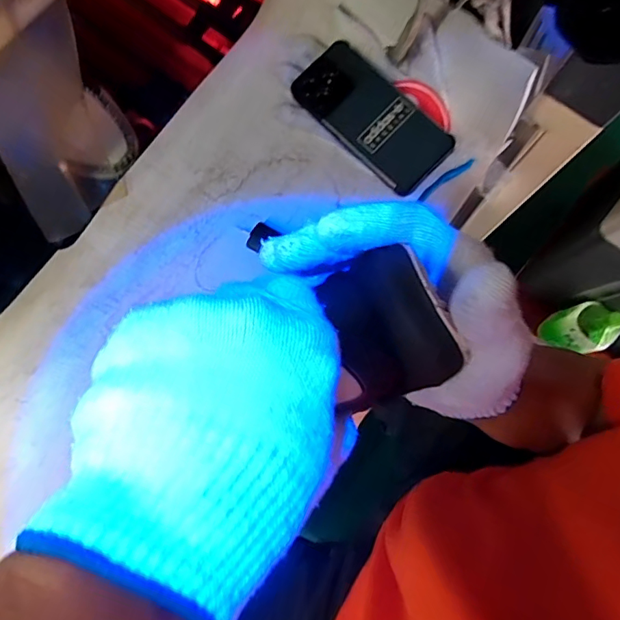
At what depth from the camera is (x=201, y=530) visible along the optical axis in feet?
0.48

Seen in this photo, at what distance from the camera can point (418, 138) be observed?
1.572 ft

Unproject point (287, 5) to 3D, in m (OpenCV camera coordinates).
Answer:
(-0.023, -0.315, 0.500)

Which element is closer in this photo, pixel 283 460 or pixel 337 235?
pixel 283 460

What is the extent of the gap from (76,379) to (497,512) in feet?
1.25

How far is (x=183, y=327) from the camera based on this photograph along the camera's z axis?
170 mm

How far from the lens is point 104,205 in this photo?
48.3cm

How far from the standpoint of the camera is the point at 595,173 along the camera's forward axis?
1.10 metres

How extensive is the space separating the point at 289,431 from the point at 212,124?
0.41 metres

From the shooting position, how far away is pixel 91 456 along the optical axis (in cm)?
15.9

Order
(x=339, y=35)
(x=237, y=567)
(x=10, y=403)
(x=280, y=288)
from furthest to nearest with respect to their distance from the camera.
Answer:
(x=339, y=35)
(x=10, y=403)
(x=280, y=288)
(x=237, y=567)

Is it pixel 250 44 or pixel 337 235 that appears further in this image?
pixel 250 44

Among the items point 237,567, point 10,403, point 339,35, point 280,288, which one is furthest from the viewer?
point 339,35

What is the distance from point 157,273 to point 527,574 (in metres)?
0.39

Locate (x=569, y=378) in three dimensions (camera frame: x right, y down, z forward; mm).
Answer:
(201, 53, 375)

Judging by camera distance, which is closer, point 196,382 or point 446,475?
point 196,382

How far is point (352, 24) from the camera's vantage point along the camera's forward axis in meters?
0.49

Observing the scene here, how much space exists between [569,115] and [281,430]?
47.7 cm

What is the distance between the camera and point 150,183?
488 millimetres

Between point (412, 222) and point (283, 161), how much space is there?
0.29m

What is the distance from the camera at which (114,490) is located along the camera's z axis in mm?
147

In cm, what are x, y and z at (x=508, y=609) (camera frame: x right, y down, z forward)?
(10.8, 16.3, 26.3)

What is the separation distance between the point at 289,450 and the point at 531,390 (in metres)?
0.27
